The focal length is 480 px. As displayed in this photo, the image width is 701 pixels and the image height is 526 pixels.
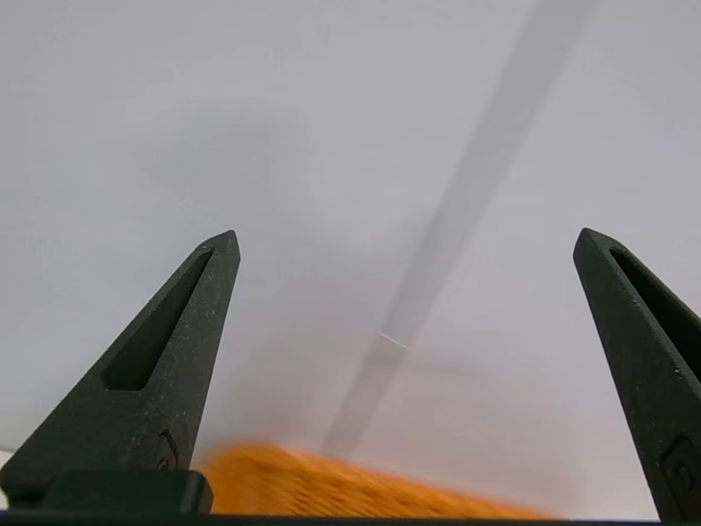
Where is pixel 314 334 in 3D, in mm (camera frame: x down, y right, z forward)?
(44, -22, 297)

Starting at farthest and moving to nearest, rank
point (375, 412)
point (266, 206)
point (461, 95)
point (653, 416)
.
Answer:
point (375, 412)
point (266, 206)
point (461, 95)
point (653, 416)

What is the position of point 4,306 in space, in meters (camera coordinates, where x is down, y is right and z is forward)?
(0.027, -0.214, 0.298)

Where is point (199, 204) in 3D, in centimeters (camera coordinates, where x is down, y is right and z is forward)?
(-3.3, -8.4, 26.8)

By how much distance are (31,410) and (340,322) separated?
239mm

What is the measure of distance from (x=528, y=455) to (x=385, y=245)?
19.0 centimetres

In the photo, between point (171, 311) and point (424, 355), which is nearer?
point (171, 311)

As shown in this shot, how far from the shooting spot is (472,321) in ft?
0.951

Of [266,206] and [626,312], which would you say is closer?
[626,312]

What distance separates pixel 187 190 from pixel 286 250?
64 mm

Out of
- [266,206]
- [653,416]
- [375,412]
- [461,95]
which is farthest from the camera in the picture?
[375,412]

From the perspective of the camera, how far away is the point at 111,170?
26.1 centimetres

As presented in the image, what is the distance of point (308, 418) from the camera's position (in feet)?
1.065

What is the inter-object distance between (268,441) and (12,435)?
196mm

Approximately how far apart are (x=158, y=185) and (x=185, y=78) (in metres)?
0.060

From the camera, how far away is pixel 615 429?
12.27 inches

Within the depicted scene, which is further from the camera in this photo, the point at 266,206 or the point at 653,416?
the point at 266,206

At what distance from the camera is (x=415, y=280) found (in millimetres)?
282

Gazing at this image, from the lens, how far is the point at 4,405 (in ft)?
1.121

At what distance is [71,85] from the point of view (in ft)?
0.796

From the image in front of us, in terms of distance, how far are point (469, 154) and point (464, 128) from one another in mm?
14

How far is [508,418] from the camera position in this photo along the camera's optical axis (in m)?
0.315

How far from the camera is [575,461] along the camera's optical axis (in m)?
0.330
